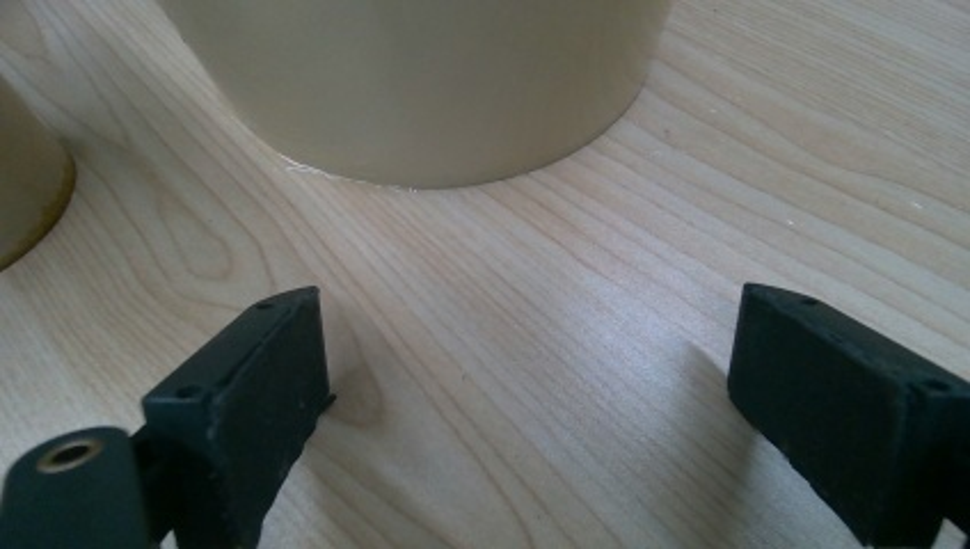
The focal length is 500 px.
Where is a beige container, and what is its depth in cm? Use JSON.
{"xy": [422, 94], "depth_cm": 9.8}
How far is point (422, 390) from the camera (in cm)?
10.0
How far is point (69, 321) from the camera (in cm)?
10.8
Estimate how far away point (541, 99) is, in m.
0.11
